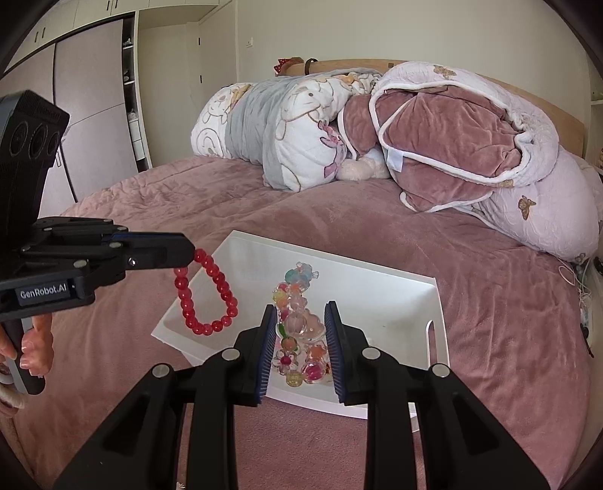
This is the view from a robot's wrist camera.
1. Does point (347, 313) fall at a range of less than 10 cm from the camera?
Nope
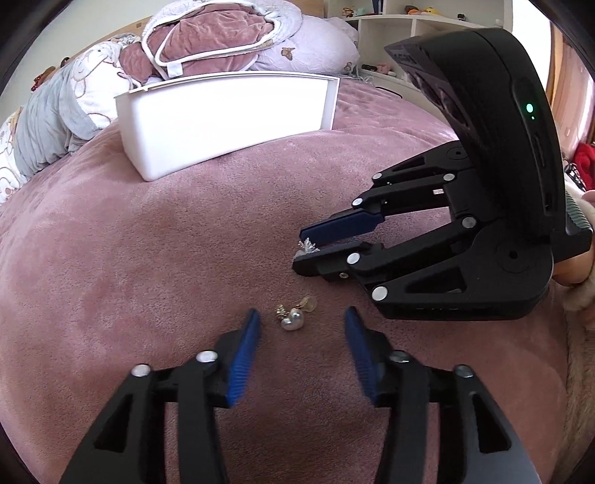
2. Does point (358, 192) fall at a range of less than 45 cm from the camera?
Yep
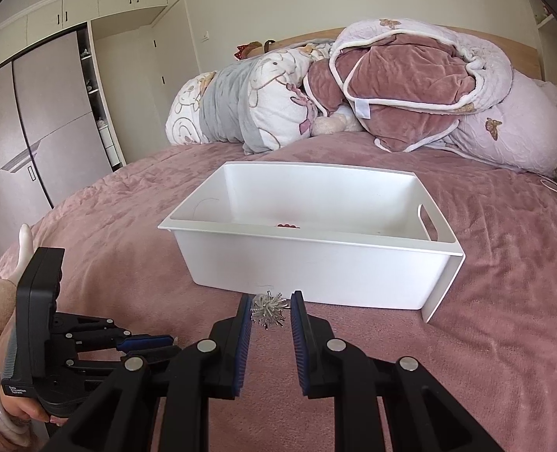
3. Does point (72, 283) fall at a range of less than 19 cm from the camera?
Nope
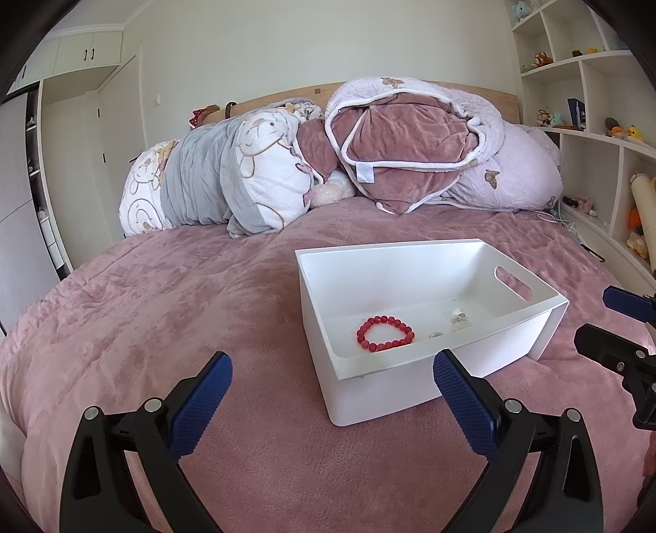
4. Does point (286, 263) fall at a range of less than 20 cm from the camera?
Nope
